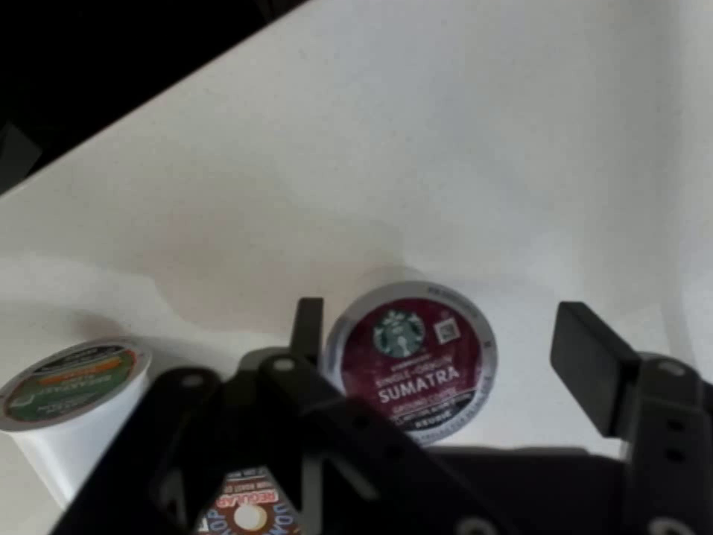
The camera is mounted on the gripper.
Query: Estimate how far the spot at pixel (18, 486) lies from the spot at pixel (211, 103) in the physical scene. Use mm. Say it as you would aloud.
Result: one hundred seventy-five millimetres
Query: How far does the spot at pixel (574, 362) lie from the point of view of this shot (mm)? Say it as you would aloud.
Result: one hundred fifty-two millimetres
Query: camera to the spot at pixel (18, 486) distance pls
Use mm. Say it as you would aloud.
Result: two hundred twenty millimetres
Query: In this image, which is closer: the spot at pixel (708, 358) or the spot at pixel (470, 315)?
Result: the spot at pixel (470, 315)
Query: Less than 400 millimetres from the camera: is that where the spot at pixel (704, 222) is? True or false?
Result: true
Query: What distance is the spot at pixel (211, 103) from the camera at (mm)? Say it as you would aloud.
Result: one hundred eighty-five millimetres
